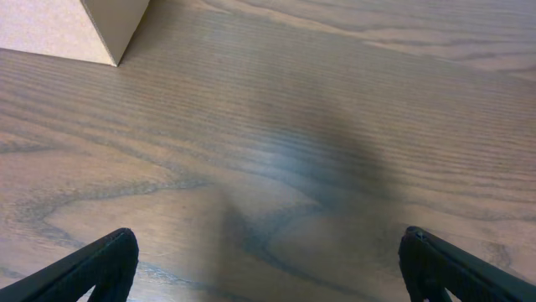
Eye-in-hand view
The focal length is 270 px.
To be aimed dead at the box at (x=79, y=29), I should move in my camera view up.
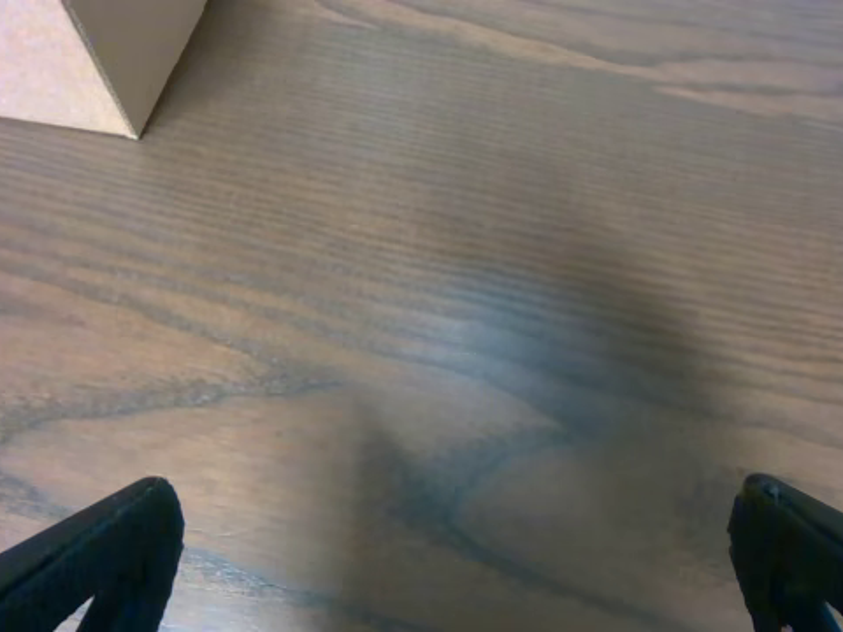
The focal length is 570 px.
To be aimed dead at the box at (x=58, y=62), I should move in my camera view up.
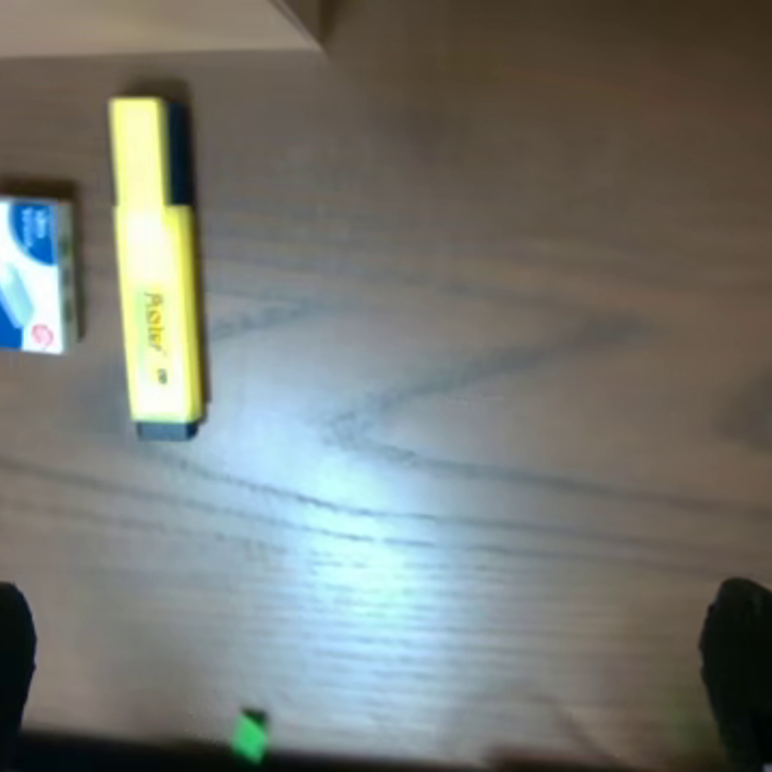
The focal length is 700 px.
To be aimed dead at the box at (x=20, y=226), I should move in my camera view up.
